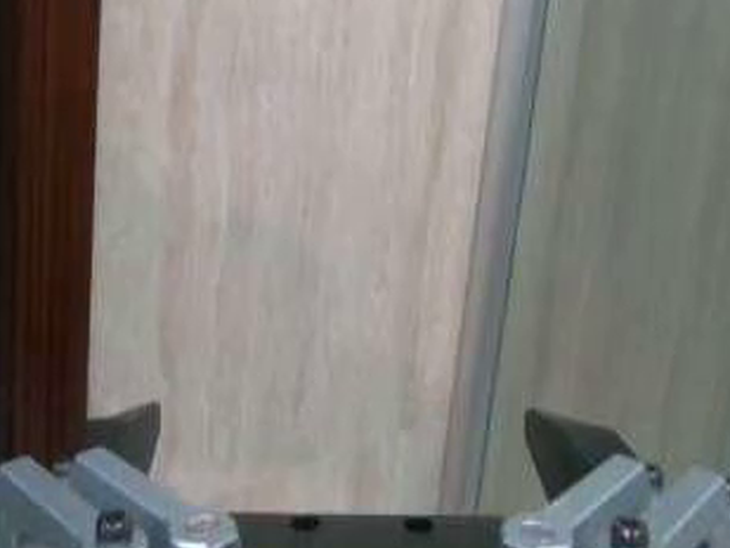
Is the spot at (12,225) more remote from the camera than the spot at (204,353)? Answer in JSON.
=> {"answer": false}
How far does the spot at (461,419) lie from the point of view of this shot? (in m) Roughly is fine. Answer in JSON.
=> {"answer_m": 0.94}
The spot at (12,225) and the spot at (461,419): distance? (in m) Roughly is fine. Answer in JSON.
=> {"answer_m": 0.55}
Estimate the camera's range to the spot at (256,423). (in m) Roughly is fine. Answer in JSON.
=> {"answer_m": 0.78}
Work out how far the spot at (157,133) is from the camera's viewpoint. (in m) Roughly is fine. Answer in JSON.
=> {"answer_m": 0.64}
Is it more than 1 m from the camera to the spot at (275,213)? Answer in JSON.
=> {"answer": false}
Could you tell me how far apart the spot at (275,213) and the spot at (43,315) really are? (in m) Roughly is fine. Answer in JSON.
=> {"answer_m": 0.23}
Distance of the spot at (43,315) from the lens? (in m) Roughly is fine. Answer in JSON.
=> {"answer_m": 0.60}
